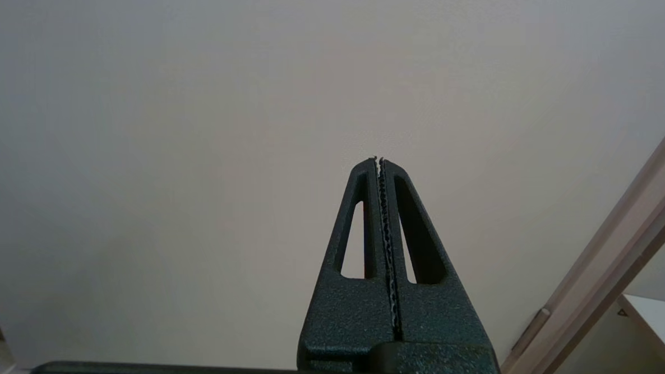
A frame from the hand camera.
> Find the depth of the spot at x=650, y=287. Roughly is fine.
About 0.57 metres
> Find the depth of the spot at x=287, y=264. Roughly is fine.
About 0.58 metres
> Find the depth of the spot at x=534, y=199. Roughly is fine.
About 0.51 metres
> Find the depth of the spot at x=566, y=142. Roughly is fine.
About 0.46 metres
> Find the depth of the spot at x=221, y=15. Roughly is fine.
About 0.39 metres
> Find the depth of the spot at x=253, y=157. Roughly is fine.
About 0.48 metres
